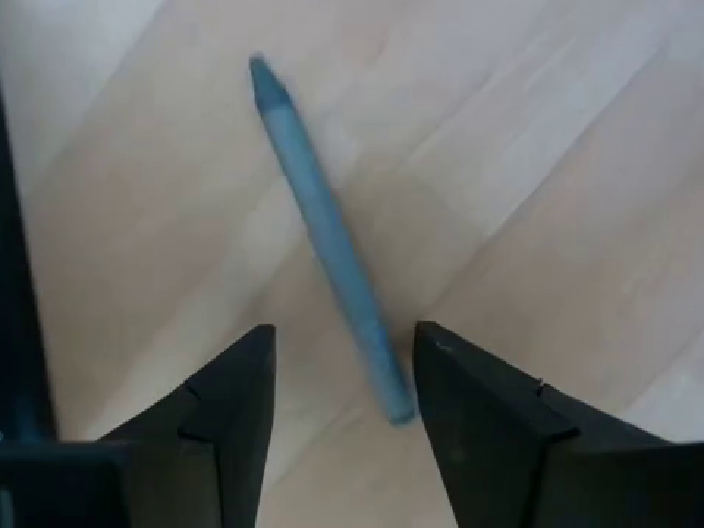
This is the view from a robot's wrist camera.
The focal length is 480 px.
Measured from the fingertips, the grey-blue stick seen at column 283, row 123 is 5.4 centimeters away.
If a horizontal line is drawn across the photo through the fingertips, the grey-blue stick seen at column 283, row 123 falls above it.
